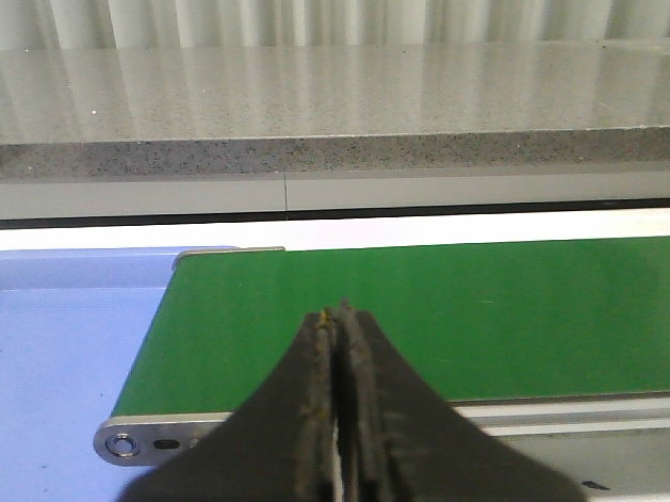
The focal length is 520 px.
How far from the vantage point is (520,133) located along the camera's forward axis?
53.2cm

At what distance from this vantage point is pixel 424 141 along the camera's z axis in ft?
1.756

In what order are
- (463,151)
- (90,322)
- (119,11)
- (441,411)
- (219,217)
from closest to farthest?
(441,411) → (90,322) → (463,151) → (219,217) → (119,11)

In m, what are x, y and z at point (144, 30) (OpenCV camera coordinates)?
(-0.370, -0.428, 1.002)

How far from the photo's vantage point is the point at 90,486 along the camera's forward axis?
29.6 centimetres

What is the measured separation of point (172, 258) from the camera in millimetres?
456

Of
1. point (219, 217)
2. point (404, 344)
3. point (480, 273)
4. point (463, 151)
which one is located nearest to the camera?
point (404, 344)

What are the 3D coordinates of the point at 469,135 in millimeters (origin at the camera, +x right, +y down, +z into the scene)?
(138, -118, 532)

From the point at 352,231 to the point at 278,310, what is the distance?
238 mm

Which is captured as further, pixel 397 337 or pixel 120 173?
pixel 120 173

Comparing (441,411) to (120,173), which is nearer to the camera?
(441,411)

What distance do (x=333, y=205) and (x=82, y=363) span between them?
0.302 meters

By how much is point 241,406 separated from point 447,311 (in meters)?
0.251

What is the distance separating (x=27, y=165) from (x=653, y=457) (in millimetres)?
583

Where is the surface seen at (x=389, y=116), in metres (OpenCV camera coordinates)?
(0.062, -0.153, 0.590)

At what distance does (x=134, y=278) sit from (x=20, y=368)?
0.111 m

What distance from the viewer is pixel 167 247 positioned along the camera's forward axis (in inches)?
18.30

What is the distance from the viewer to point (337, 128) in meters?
0.554

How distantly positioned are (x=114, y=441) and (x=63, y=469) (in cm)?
8.4

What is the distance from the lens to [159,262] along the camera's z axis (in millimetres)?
456

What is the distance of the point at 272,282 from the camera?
1.139 ft

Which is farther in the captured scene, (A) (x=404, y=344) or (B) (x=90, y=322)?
(B) (x=90, y=322)

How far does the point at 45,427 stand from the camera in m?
0.332
